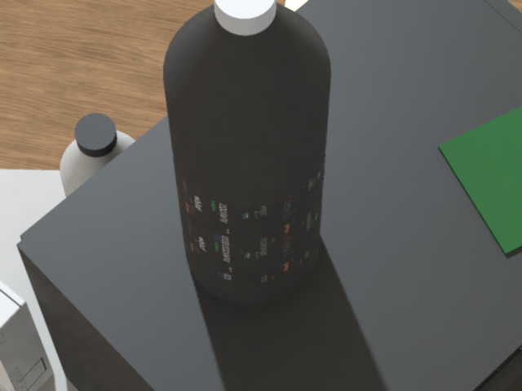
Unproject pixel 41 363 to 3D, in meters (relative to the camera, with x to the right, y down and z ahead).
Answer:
(-0.173, 0.133, 1.271)

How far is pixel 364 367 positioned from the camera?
1.019 metres

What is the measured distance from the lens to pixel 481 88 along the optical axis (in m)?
1.101

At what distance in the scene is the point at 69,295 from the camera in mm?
1040

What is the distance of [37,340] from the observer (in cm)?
123.1

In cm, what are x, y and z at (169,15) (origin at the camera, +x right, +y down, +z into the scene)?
(-13.6, -26.7, 239.6)

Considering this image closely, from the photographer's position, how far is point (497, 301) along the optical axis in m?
1.037

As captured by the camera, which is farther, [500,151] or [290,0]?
[290,0]

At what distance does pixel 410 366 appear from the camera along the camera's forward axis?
1019mm

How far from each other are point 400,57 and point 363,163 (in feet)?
0.280

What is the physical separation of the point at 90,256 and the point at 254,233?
6.45 inches

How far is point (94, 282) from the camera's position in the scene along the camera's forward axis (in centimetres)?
104.4

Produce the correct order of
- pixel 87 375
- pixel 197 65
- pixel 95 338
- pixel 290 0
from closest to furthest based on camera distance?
1. pixel 197 65
2. pixel 95 338
3. pixel 87 375
4. pixel 290 0

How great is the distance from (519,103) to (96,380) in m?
0.368

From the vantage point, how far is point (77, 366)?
1.211 meters

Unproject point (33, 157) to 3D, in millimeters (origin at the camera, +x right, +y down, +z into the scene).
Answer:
(-325, -54, 2300)

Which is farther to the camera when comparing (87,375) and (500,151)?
(87,375)

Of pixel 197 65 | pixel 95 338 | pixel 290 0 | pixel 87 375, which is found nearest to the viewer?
pixel 197 65

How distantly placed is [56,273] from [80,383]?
23.9 cm

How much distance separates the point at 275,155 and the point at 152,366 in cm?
23.4

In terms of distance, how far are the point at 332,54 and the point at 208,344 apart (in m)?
0.227

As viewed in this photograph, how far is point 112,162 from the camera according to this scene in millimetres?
1079
